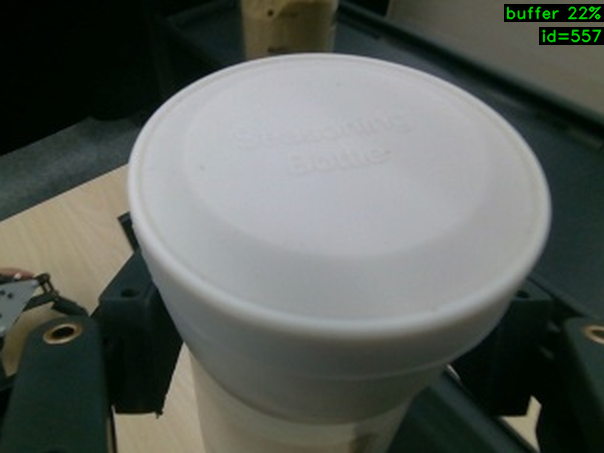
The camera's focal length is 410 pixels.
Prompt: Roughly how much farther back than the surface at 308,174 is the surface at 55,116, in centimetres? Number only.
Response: 110.8

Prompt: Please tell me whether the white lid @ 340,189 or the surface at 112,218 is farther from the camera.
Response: surface at 112,218

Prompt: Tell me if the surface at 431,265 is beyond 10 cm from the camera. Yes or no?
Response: No.

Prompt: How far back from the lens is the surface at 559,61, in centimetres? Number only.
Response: 172.9

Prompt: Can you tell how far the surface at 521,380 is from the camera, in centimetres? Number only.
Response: 8.0

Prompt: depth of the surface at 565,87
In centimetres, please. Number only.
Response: 176.2

